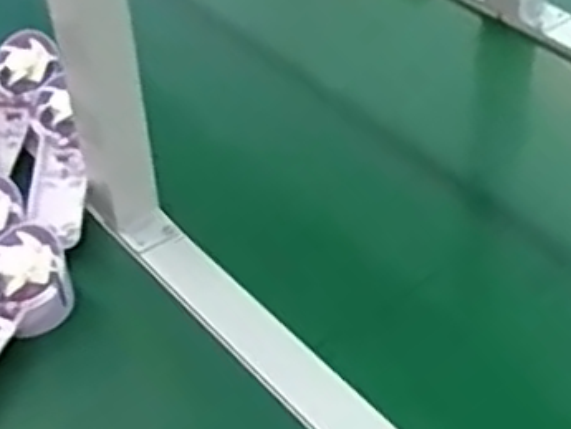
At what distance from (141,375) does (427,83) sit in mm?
807

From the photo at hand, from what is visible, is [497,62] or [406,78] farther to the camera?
[406,78]

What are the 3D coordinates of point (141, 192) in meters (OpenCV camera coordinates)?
(-0.110, -0.016, 0.765)

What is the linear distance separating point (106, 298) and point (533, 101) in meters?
0.506

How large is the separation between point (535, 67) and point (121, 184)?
1.458ft

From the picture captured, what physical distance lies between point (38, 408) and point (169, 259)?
0.524ft

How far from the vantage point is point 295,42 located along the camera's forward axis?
138.1 centimetres

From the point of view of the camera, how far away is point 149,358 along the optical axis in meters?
0.674

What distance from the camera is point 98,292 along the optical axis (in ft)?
2.323

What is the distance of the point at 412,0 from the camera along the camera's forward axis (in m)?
1.282

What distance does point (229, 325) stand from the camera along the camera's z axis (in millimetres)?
715

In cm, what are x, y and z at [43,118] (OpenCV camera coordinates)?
(-19.9, -7.9, 82.4)

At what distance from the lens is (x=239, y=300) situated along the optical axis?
73.8cm

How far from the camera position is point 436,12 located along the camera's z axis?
4.198 ft

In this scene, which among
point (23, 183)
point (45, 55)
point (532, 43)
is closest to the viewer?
point (23, 183)

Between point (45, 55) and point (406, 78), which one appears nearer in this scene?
point (45, 55)

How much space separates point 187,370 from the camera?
2.193ft

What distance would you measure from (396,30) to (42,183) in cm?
66.8

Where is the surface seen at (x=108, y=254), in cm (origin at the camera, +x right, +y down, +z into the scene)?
(-13.0, 2.9, 73.5)

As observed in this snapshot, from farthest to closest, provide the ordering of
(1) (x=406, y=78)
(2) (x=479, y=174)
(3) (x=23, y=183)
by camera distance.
(1) (x=406, y=78), (2) (x=479, y=174), (3) (x=23, y=183)

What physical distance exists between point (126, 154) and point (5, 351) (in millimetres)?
182

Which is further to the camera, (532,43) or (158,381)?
(532,43)

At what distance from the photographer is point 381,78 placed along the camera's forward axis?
1.395 metres
